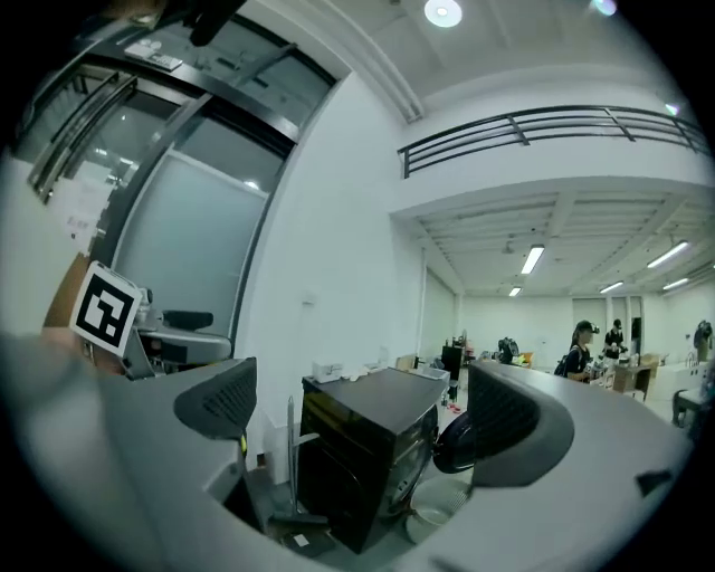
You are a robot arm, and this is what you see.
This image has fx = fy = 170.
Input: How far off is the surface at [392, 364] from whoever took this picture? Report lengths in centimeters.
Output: 188.4 cm.
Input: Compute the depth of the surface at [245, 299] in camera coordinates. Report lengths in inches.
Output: 35.7 in.
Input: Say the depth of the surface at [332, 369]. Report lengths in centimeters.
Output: 69.7 cm.
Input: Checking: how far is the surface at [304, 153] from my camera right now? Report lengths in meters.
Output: 1.049 m.
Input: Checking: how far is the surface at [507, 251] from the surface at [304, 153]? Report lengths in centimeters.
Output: 267.6 cm.
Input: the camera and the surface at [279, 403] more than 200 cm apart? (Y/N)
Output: N.
